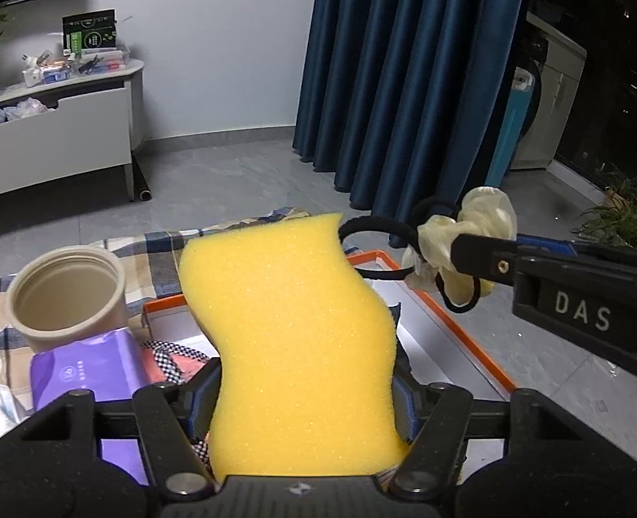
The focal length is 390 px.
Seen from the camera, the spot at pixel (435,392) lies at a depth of 3.9 inches.
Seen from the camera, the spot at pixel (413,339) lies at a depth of 13.6 inches.
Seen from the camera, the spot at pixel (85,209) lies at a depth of 46.3 inches.
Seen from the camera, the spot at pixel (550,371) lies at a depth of 35.2 inches.
